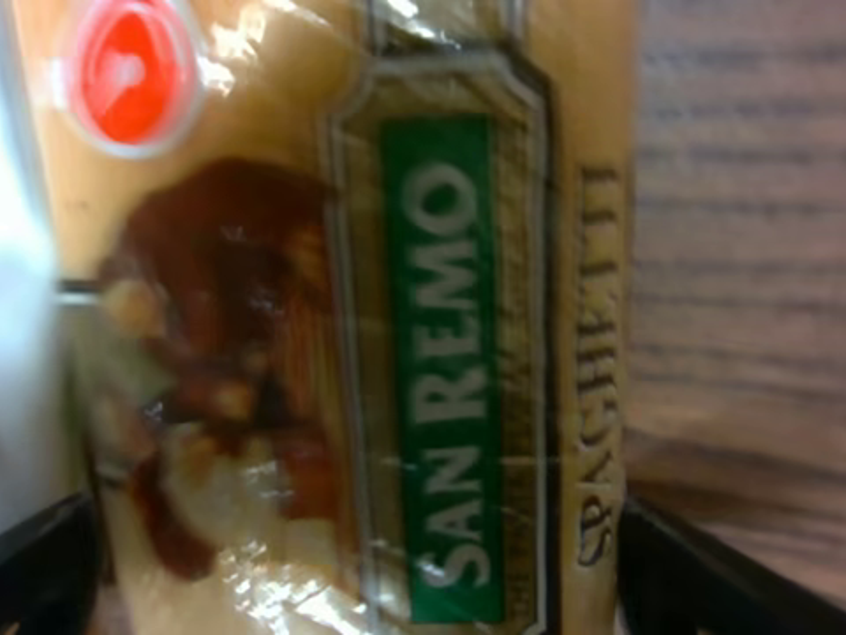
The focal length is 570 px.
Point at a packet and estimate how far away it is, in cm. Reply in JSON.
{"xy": [333, 164], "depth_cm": 6.5}
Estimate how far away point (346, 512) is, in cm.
7.5
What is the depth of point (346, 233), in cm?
6.6
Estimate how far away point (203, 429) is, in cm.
7.6
